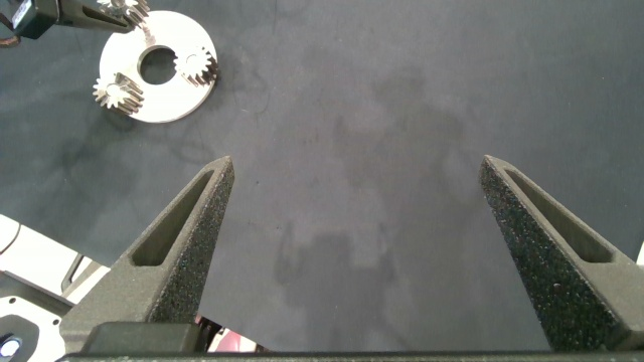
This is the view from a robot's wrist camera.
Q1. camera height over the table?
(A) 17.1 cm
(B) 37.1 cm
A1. (B) 37.1 cm

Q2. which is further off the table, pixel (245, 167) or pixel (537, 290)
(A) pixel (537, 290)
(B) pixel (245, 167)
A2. (A) pixel (537, 290)

